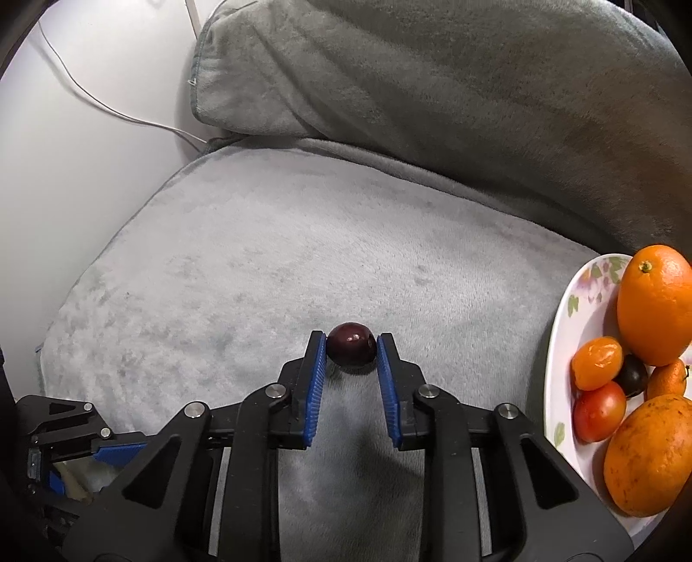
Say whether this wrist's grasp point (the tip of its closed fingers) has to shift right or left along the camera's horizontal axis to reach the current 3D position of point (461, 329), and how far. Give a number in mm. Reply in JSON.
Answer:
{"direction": "right", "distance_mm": 60}

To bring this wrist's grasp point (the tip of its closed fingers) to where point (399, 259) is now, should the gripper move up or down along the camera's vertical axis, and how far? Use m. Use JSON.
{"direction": "up", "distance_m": 0.045}

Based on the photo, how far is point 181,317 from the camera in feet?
0.536

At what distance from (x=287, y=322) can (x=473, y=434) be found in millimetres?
117

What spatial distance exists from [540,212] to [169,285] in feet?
0.999

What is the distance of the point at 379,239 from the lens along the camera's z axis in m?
0.180

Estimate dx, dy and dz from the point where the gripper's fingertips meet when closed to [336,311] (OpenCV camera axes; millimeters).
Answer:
(-8, -14, 23)

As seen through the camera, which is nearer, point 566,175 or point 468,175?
point 566,175

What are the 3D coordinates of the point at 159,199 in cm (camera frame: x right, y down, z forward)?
(-25.1, -9.8, 28.0)

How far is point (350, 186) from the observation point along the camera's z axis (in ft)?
0.726

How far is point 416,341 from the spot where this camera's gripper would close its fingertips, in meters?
0.035

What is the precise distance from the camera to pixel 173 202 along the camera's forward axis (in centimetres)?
26.4

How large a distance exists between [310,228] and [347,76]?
0.131 m

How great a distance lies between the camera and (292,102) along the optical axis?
23.8 centimetres

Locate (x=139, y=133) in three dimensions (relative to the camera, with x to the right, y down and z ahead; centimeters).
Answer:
(-28.2, -18.8, 23.8)

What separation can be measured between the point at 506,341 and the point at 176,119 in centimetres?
44.7

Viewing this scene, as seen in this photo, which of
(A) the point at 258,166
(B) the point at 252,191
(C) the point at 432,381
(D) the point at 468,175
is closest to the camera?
(C) the point at 432,381

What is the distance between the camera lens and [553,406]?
7.6cm

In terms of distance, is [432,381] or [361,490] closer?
[361,490]

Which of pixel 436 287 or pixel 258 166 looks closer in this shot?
pixel 436 287

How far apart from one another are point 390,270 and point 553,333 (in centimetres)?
10.2

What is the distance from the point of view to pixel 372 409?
117 mm

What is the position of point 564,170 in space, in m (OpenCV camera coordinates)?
(0.144, -0.068, 0.123)

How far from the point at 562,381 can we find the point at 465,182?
0.173 metres

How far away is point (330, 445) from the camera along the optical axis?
108 mm

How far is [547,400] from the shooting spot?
0.076 metres

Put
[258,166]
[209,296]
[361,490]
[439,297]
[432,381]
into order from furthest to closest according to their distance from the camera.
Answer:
[258,166]
[209,296]
[439,297]
[432,381]
[361,490]
